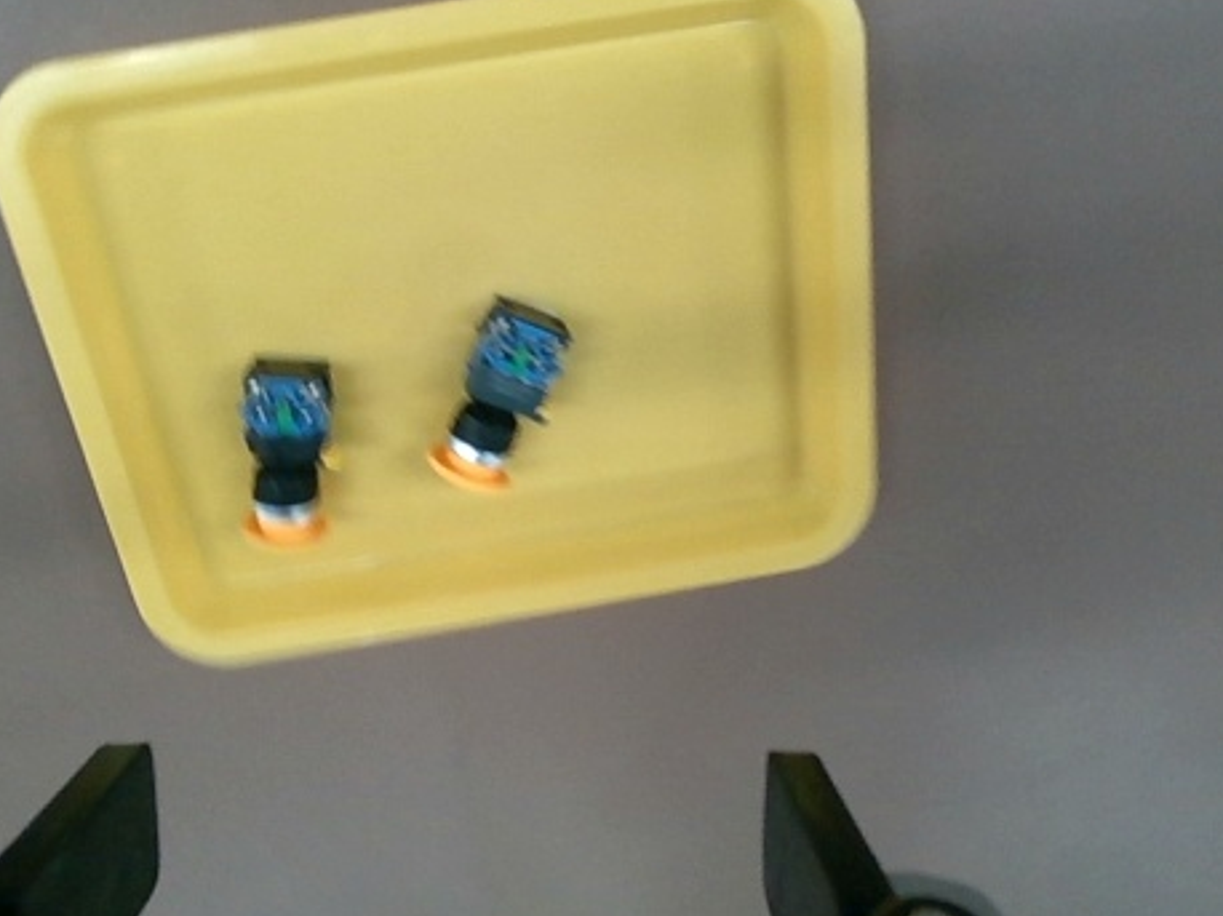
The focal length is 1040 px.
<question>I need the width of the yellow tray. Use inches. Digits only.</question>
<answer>13.1</answer>
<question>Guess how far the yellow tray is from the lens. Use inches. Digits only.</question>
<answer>16.8</answer>
